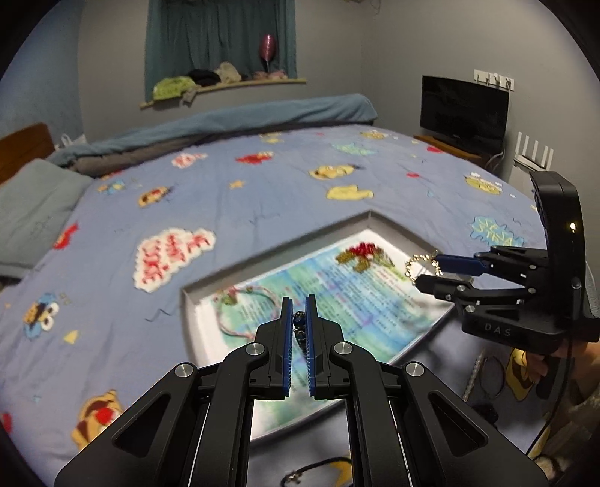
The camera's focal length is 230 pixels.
<question>Is the spot at pixel (211, 362) nearer to the camera than the spot at pixel (277, 164), or the other way round?</question>
<answer>The spot at pixel (211, 362)</answer>
<question>I need to know which of the spot at pixel (406, 99) and the spot at pixel (492, 239) is farther from the camera.</question>
<answer>The spot at pixel (406, 99)</answer>
<question>Check the photo: how much farther is the spot at pixel (339, 201) than the spot at pixel (336, 394)?</question>
<answer>14.8 inches</answer>
<question>How far does the spot at pixel (174, 253) lie from the point of view of this shot?</question>
<answer>13.3 inches</answer>
